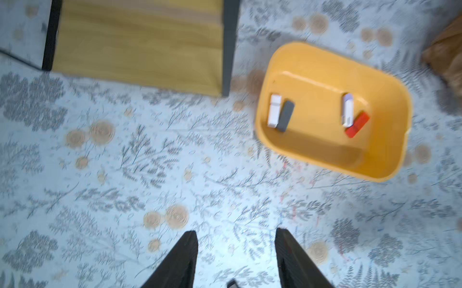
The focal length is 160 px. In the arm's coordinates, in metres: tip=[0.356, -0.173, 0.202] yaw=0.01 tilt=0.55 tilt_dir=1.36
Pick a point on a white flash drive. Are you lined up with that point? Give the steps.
White flash drive: pixel (275, 106)
Where the gripper would land: (217, 182)
Error right in the picture ≈ 0.100 m
Error up in the picture ≈ 0.126 m
Picture right, in the arm's axes = (cos(yaw), sin(yaw)) = (cos(0.01), sin(0.01)) = (1.000, 0.010)
Picture up, in the arm's axes = (-sin(yaw), cos(yaw)) = (-0.010, 1.000)
Move = error right × picture right + error up × picture up = 0.100 × (1.000, 0.010) + 0.126 × (-0.010, 1.000) = (0.099, 0.127) m
Goal = tip + move = (0.356, -0.173) + (0.099, 0.127) = (0.455, -0.046) m
Distance to move = √(0.099² + 0.127²) = 0.161 m
Lined up (within 0.02 m)? 0.161 ≥ 0.02, so no
